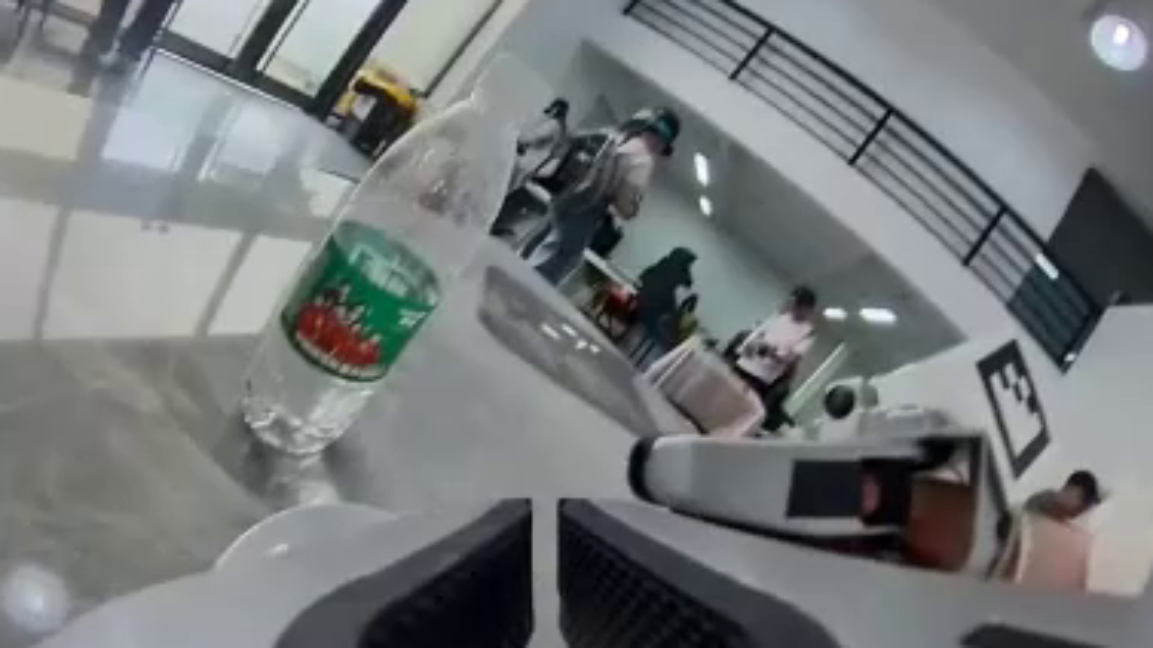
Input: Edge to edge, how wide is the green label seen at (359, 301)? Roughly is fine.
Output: 6 centimeters
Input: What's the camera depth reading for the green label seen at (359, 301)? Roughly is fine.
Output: 20 centimeters
